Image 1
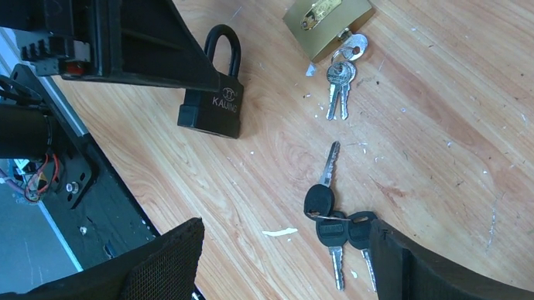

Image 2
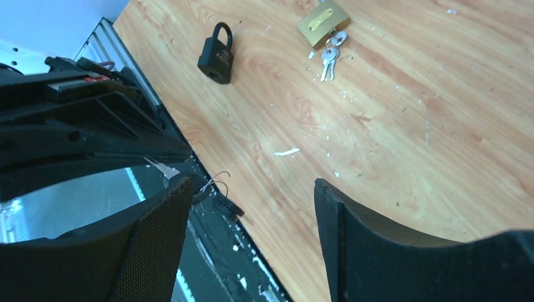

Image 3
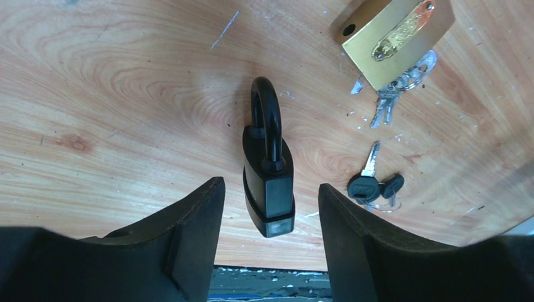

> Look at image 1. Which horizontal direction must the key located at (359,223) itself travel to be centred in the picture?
left
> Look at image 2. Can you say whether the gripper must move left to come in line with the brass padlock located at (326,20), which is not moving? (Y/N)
N.
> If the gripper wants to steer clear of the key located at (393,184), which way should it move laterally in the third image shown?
left
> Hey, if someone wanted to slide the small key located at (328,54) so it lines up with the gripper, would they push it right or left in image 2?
left
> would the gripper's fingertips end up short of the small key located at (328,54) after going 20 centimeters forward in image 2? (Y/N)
Y.
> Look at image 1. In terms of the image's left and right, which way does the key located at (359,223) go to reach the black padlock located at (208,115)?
left
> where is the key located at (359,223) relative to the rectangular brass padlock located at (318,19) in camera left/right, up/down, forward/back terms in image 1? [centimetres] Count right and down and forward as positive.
3.1, 15.1, 0.4
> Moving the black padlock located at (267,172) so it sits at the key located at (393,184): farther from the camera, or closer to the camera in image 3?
farther
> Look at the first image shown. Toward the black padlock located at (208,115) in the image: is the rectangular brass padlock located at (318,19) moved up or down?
down
